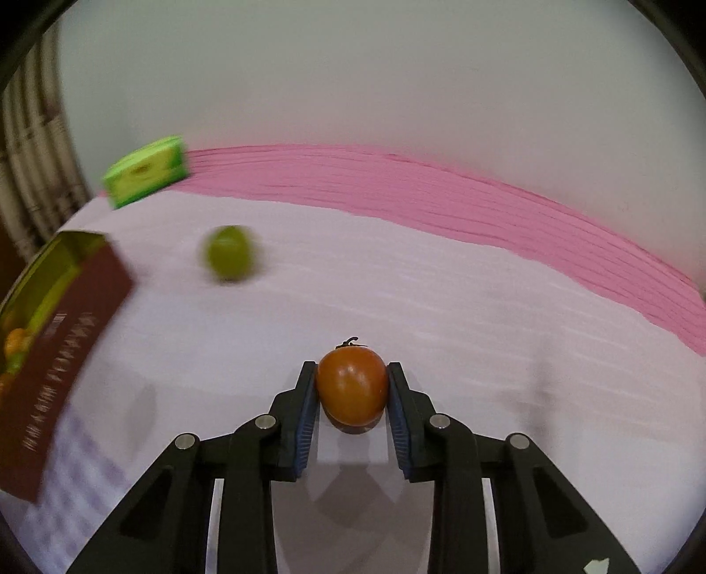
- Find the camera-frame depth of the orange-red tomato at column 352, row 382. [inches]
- 3.9 in
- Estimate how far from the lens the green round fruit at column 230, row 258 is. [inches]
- 6.1 in
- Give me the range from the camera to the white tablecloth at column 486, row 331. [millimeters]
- 144 mm
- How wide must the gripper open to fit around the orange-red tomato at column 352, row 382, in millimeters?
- 31 mm
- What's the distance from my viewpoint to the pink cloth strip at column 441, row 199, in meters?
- 0.242 m
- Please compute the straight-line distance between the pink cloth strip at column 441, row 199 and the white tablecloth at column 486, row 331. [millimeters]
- 153 mm
